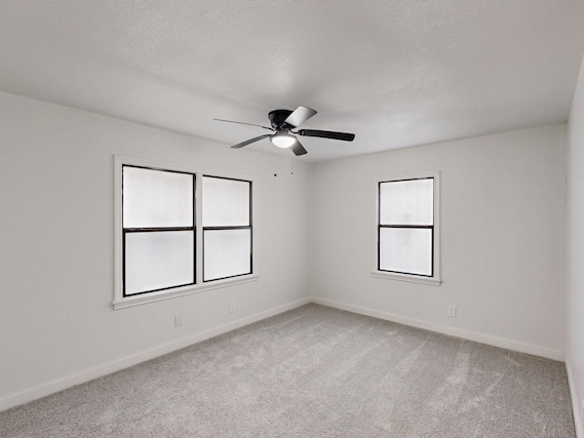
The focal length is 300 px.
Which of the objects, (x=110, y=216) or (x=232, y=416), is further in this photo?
(x=110, y=216)

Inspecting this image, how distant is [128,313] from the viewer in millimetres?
3257

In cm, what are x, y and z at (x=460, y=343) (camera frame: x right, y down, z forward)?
(205, 151, 365)

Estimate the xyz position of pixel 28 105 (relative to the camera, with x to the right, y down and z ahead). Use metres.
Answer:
(-2.24, -0.97, 2.65)

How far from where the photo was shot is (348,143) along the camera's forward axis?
401cm

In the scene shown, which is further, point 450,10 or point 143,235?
point 143,235

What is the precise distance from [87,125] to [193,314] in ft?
7.74

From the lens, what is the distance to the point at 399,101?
8.58 ft

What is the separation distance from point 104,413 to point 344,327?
9.38 ft

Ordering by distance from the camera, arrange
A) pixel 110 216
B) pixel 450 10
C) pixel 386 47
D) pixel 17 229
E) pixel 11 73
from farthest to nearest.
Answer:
pixel 110 216 > pixel 17 229 > pixel 11 73 > pixel 386 47 > pixel 450 10

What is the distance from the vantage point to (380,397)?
2581mm

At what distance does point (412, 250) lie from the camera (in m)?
4.35

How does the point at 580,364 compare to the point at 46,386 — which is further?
the point at 46,386

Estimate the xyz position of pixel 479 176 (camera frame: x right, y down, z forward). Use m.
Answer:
(2.31, -0.52, 3.68)

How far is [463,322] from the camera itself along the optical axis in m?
3.82

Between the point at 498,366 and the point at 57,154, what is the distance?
15.5ft

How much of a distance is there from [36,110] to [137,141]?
0.84 m

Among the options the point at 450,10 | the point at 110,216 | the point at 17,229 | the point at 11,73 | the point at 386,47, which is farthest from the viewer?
the point at 110,216

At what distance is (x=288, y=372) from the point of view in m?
3.02

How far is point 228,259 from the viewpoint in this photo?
4310 mm

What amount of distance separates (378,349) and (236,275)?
2.12m

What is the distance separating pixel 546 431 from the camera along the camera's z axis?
2129 mm

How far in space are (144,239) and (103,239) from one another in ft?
1.41
